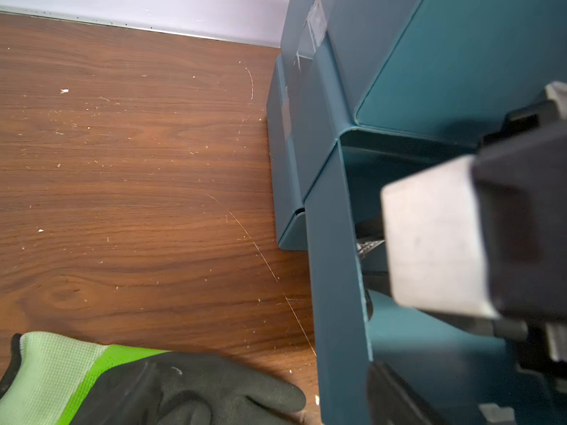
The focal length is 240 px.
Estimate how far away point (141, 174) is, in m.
0.27
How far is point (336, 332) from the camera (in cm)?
12.0
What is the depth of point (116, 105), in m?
0.30
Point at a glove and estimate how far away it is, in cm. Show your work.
Pixel: (70, 382)
Edge pixels: (2, 378), (275, 378)
Size in pixels = 275 - 2 = 273 px
Actual size: about 19.6 cm
Distance = focal length * actual size / size in pixels = 240 * 19.6 / 273 = 17.2 cm
